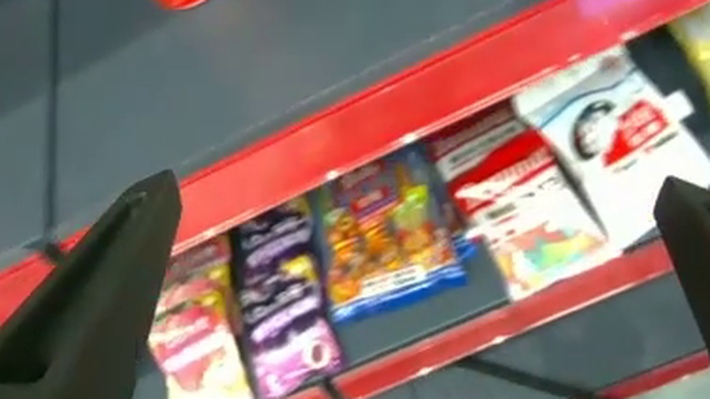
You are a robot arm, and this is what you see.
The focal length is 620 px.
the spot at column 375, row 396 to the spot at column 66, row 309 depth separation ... 98 cm
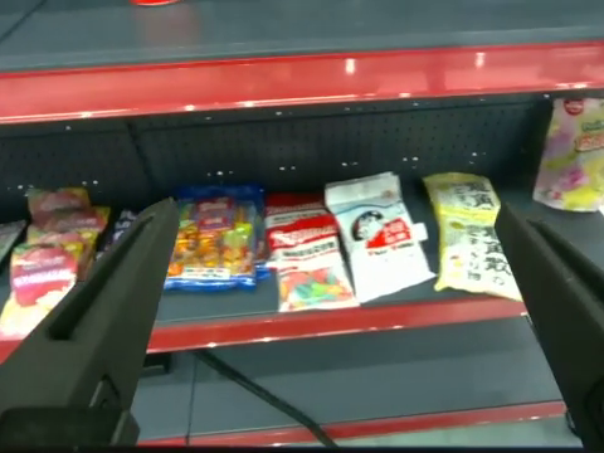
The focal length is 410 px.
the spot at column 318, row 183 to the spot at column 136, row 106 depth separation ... 48 cm
